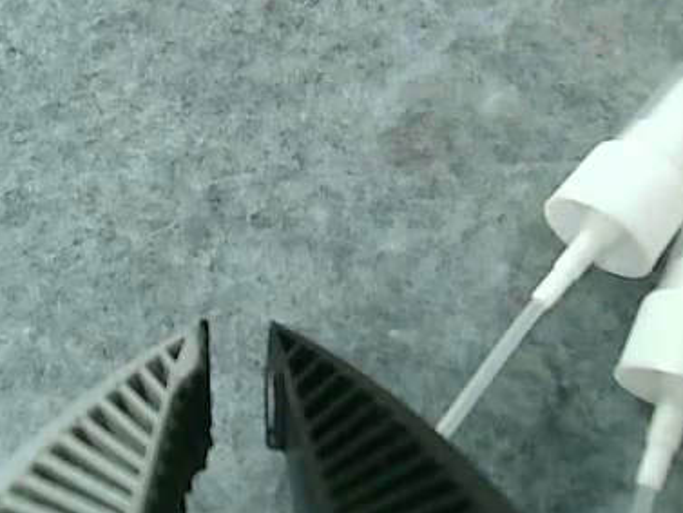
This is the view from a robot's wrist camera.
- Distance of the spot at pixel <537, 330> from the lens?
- 15.7 centimeters.
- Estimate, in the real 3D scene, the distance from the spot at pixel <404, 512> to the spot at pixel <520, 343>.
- 7.1 centimeters.
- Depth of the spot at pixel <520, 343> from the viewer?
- 15.7 centimeters.
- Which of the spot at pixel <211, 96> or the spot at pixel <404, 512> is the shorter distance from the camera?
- The spot at pixel <404, 512>.
